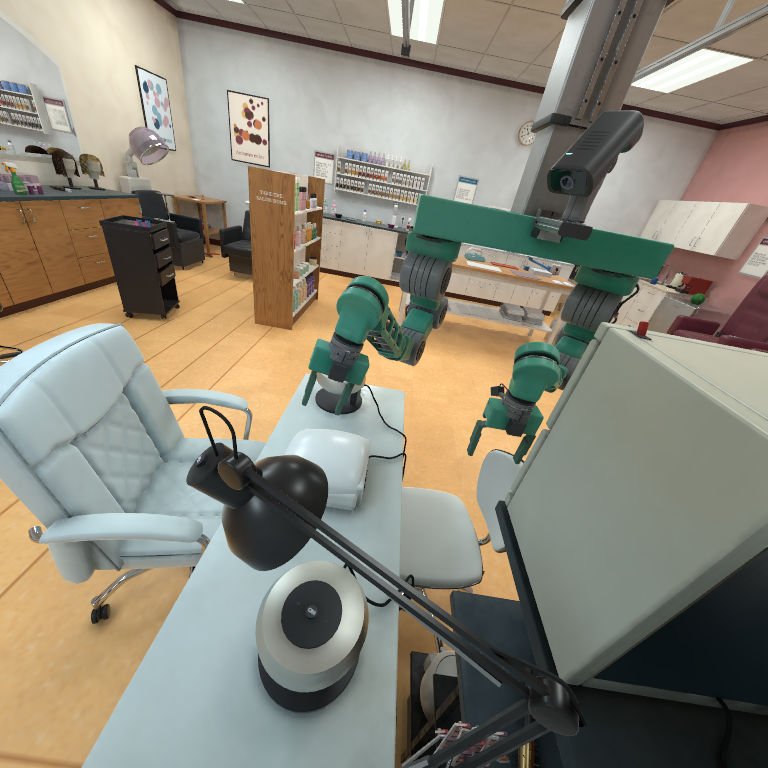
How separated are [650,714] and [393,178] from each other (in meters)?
6.123

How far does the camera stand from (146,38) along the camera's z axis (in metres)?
4.112

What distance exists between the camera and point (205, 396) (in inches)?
47.85

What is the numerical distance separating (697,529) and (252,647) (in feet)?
2.182

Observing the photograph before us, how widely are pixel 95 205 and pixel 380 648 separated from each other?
459.6 cm

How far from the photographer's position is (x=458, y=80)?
4.649 meters

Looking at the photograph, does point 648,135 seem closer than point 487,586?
No

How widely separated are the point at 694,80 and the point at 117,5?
657.2cm

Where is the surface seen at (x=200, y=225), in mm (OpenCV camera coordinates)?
(-2689, -2322, 4710)

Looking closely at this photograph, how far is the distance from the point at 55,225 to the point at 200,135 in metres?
3.431

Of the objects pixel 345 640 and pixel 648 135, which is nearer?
pixel 345 640

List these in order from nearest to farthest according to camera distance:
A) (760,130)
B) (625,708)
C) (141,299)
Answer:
1. (625,708)
2. (141,299)
3. (760,130)

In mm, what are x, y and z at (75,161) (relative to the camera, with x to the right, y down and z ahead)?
(-3184, -2296, 3318)

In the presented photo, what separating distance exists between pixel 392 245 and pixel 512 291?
2.190 meters

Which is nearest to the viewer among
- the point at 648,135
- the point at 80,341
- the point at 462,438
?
the point at 80,341

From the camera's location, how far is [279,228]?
2.942m

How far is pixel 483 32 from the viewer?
3.478 metres

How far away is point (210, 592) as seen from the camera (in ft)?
2.018

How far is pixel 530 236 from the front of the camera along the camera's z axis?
2.434 feet

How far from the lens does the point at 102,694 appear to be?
99.6cm

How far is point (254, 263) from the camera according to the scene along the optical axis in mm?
3119

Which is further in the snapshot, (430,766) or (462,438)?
(462,438)

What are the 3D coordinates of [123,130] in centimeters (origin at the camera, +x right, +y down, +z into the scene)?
(-326.1, -317.4, 402.4)
